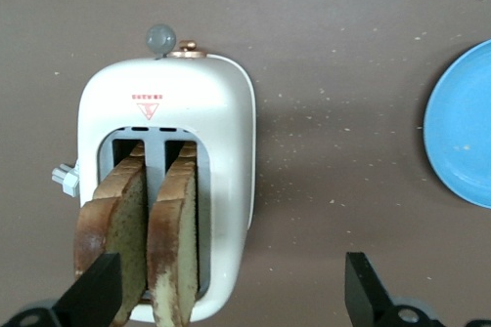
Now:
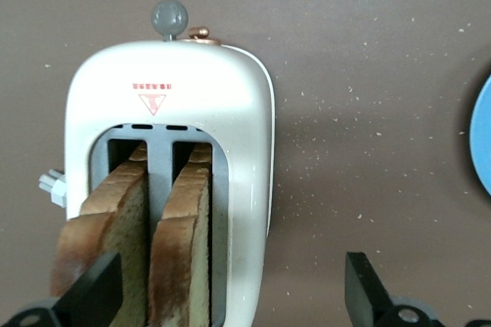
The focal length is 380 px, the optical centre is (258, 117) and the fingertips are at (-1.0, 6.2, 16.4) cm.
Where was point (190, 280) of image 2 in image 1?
[178, 246]
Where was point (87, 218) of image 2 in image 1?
[99, 201]
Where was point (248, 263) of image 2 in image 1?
[228, 236]
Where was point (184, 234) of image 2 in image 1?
[173, 212]
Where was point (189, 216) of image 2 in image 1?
[177, 199]
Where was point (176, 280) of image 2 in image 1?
[167, 246]
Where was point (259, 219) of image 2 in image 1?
[238, 202]
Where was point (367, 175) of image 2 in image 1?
[338, 165]
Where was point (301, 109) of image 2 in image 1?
[279, 109]
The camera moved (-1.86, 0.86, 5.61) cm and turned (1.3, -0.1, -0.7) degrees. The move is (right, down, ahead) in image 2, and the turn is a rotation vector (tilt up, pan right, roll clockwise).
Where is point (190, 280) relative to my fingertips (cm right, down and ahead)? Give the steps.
In image 1: (178, 246)
Lens distortion: small
Without the rotation = (178, 246) rotated by (-1.3, 0.1, 0.7) degrees = (176, 255)
Disparity in y = 255 − 280 = -25 px
Pixels from centre = 255 − 117 = 138 px
Depth = (focal length × move down − pixels from centre × move ahead) / disparity = (380 × 0.86 − 138 × 5.61) / (-25) = (326.8 − 774.18) / (-25) = -447.38 / (-25) = 17.9 cm
Right of the camera = (x − centre x) × depth / focal length = (190 − 258) × 17.9 / 380 = -3.2 cm
Down from the camera = (y − centre y) × depth / focal length = (280 − 117) × 17.9 / 380 = 7.7 cm
Offset = (right, down, depth) − fingertips = (-3.2, 7.7, 17.9) − (-1.0, 6.2, 16.4) = (-2.2, 1.5, 1.5) cm
Would closing now pinch that exact spot? maybe
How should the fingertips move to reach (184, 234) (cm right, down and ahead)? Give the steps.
In image 1: (173, 212)
Lens distortion: small
Without the rotation = (173, 212) rotated by (-1.3, 0.1, 0.7) degrees = (172, 220)
Disparity in y = 220 − 234 = -14 px
Pixels from centre = 220 − 117 = 103 px
Depth = (focal length × move down − pixels from centre × move ahead) / disparity = (380 × 0.86 − 103 × 5.61) / (-14) = (326.8 − 577.83) / (-14) = -251.03 / (-14) = 17.9 cm
Right of the camera = (x − centre x) × depth / focal length = (184 − 258) × 17.9 / 380 = -3.5 cm
Down from the camera = (y − centre y) × depth / focal length = (234 − 117) × 17.9 / 380 = 5.5 cm
Offset = (right, down, depth) − fingertips = (-3.5, 5.5, 17.9) − (-1.0, 6.2, 16.4) = (-2.5, -0.7, 1.5) cm
Would closing now pinch that exact spot? no
